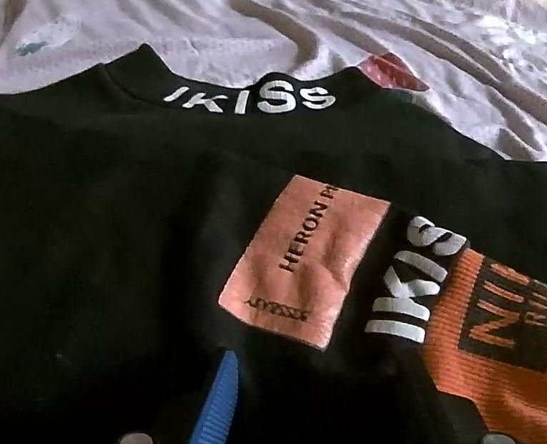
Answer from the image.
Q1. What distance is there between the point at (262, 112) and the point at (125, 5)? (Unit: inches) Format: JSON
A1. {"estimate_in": 10.2}

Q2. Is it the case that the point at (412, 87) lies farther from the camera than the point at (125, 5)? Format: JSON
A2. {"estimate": false}

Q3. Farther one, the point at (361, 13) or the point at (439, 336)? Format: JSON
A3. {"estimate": "point at (361, 13)"}

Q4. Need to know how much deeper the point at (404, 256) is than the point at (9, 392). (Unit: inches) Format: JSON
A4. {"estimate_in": 1.5}

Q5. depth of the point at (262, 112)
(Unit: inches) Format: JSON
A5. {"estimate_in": 8.7}

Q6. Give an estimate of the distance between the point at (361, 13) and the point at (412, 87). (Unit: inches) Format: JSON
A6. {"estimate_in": 5.2}

